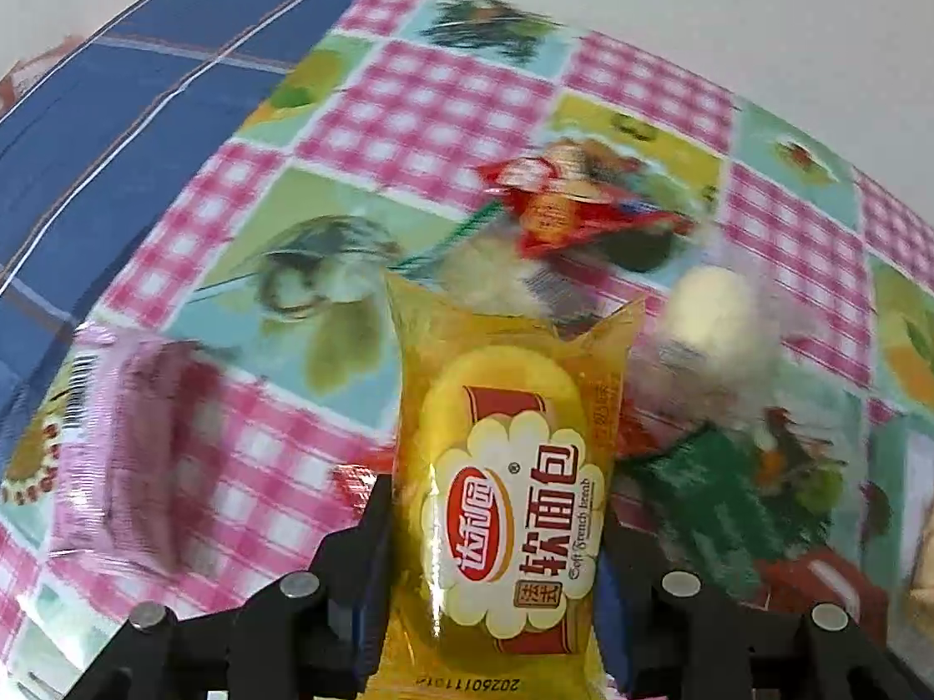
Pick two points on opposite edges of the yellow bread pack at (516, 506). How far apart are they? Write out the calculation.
Actual span ≈ 4.0 cm
Opposite edges: (394, 497), (603, 514)
Span in pixels = √((603 − 394)² + (514 − 497)²) = 210 px
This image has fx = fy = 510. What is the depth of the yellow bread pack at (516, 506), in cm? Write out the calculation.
Distance = focal length × actual span / span in pixels = 510 × 4.0 / 210 = 9.7 cm
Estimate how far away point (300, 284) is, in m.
0.228
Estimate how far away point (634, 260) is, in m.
0.257
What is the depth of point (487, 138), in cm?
27.7
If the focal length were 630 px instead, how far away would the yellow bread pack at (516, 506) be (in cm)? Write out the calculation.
Distance = focal length × actual span / span in pixels = 630 × 4.0 / 210 = 12.0 cm
